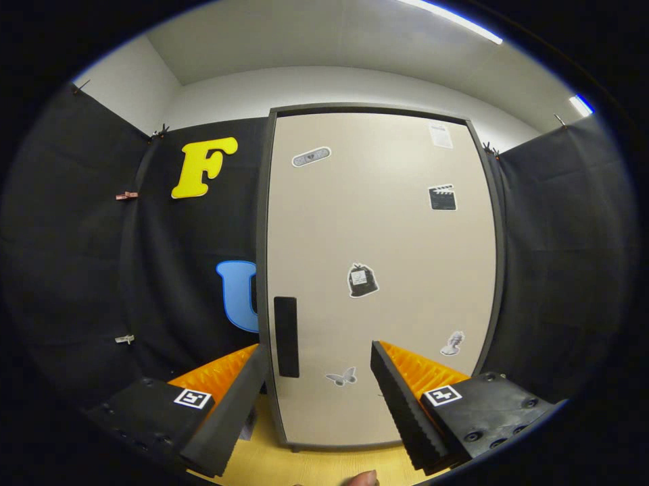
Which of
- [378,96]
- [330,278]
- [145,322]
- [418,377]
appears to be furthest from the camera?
[378,96]

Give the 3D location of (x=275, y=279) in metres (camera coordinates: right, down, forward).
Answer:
(-0.069, 0.058, 0.303)

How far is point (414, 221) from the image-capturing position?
0.296m

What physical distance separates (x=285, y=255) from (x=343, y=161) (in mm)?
179

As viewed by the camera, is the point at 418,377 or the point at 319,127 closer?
the point at 418,377

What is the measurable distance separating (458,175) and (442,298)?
224 mm

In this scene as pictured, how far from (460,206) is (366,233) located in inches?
6.29

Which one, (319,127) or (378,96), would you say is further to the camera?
(378,96)

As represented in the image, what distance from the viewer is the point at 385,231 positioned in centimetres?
29.8

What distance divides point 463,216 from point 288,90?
122.3 centimetres

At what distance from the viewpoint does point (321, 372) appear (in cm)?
28.8

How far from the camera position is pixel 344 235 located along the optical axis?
302 millimetres

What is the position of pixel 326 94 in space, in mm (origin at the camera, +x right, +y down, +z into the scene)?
(18, -959, 978)

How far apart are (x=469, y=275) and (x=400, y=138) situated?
10.51 inches

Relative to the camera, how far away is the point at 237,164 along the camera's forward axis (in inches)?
31.43

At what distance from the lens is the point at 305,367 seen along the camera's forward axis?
29.0 cm

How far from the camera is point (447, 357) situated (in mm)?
276

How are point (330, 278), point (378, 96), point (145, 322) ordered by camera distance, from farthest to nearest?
point (378, 96) > point (145, 322) > point (330, 278)

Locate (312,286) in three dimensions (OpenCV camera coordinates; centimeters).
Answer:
(-1.6, 6.9, 29.9)

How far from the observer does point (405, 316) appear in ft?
0.943

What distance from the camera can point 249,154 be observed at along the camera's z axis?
31.86 inches

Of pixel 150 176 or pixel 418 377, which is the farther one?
pixel 150 176

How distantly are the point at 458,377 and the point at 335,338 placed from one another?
227 millimetres
